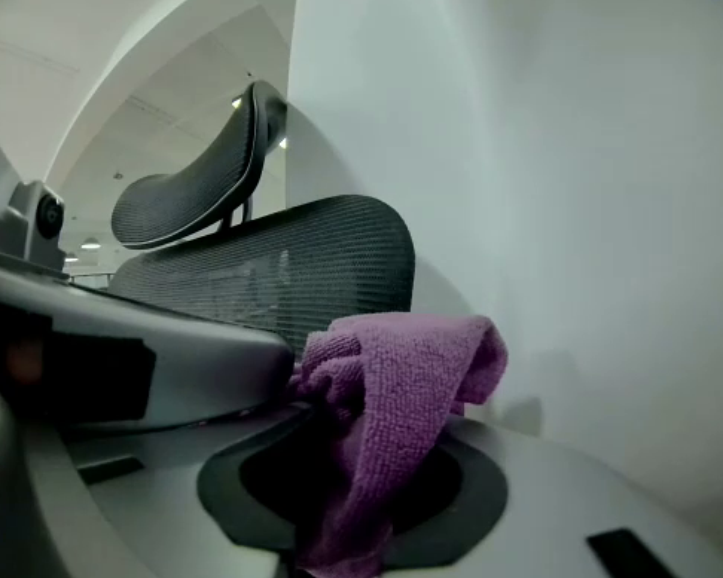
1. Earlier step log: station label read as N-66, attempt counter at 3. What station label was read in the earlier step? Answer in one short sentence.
The station label was read as N-66.
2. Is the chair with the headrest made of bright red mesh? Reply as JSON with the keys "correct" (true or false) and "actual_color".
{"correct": false, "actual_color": "black"}
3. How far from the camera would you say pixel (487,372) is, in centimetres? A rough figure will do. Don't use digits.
Nine centimetres.
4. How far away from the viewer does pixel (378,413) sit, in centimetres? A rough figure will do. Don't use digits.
Six centimetres.
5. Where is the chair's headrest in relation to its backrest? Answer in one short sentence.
The headrest is above the backrest.
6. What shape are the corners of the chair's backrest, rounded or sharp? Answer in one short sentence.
The corners of the chair's backrest are rounded.
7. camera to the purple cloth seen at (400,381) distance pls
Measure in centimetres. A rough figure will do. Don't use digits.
Seven centimetres.
